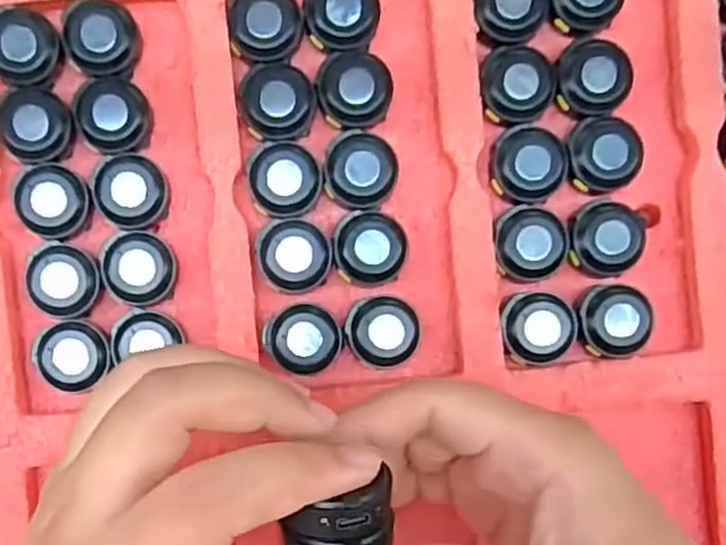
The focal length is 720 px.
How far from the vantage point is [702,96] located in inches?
12.51

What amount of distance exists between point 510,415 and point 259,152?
0.499ft

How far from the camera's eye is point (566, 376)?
0.296 metres

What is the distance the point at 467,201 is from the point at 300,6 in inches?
4.00

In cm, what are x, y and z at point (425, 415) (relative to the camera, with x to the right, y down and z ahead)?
(1.7, 4.1, 20.4)

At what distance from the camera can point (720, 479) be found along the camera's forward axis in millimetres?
298

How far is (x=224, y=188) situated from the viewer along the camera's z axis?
11.50 inches

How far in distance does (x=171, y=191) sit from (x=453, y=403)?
0.159 m

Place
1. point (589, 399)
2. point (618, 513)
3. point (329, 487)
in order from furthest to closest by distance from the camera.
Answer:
point (589, 399) > point (618, 513) > point (329, 487)

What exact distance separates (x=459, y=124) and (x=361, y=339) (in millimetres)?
94

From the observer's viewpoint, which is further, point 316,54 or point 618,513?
point 316,54

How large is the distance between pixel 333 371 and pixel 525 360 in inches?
3.07

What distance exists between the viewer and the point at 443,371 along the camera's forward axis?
12.00 inches

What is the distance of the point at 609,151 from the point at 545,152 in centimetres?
2.6

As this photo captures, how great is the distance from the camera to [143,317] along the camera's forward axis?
0.284 meters

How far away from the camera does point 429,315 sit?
0.307m

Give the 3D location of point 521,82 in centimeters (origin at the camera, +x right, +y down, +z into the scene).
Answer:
(6.1, -7.2, 30.8)

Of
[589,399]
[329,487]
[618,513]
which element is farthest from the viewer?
[589,399]

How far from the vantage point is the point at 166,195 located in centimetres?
30.0

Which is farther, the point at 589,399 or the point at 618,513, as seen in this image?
the point at 589,399

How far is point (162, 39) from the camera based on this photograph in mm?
307

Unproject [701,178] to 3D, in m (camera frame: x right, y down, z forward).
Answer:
(0.133, -0.034, 0.313)
